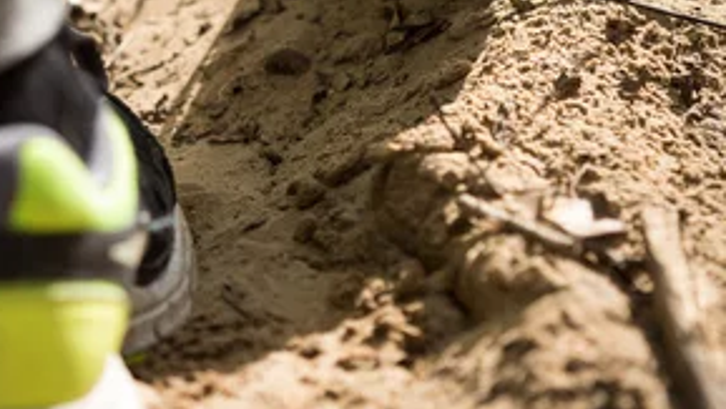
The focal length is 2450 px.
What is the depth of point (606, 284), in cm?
63.5
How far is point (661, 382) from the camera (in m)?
0.60
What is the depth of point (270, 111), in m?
0.80
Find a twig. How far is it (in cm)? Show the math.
Position in the image: (548, 237)
Opposite edges: (458, 199), (624, 269)
Span in pixels = √((624 − 458)² + (269 − 199)²) = 180 px
Actual span ≈ 4.8 cm
Depth = focal length × actual span / span in pixels = 2450 × 4.8 / 180 = 65.3 cm
